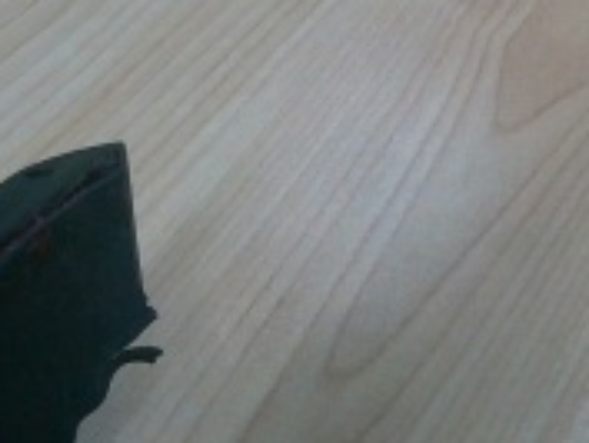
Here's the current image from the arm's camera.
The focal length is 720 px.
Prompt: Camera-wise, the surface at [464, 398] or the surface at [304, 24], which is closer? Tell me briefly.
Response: That would be the surface at [464, 398].

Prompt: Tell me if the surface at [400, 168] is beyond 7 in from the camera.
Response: No.

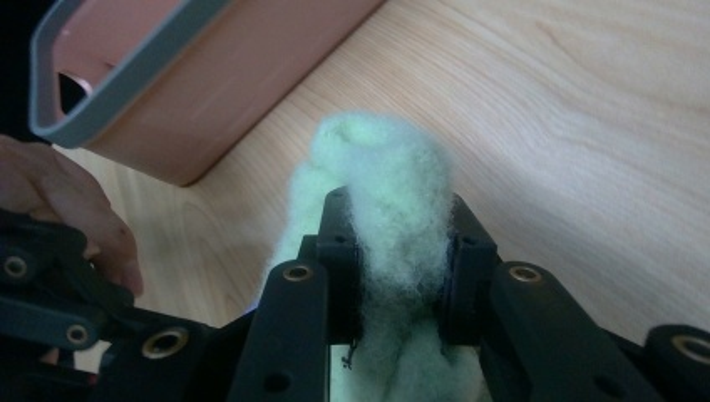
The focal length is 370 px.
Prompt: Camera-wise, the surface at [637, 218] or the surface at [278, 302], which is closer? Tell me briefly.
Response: That would be the surface at [278, 302].

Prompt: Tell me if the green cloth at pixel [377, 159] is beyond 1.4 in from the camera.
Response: Yes.

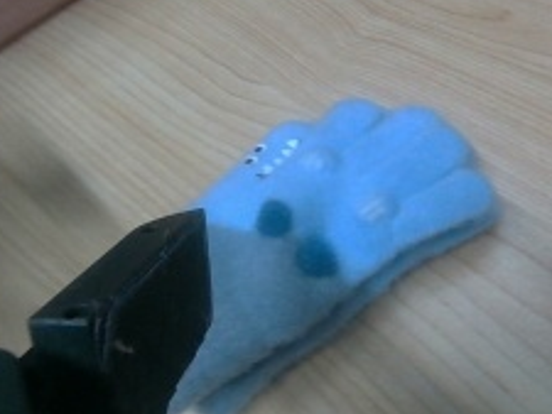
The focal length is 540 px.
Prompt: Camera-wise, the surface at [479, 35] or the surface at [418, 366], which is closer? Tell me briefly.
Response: That would be the surface at [418, 366].

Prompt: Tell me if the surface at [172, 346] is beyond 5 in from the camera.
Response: No.

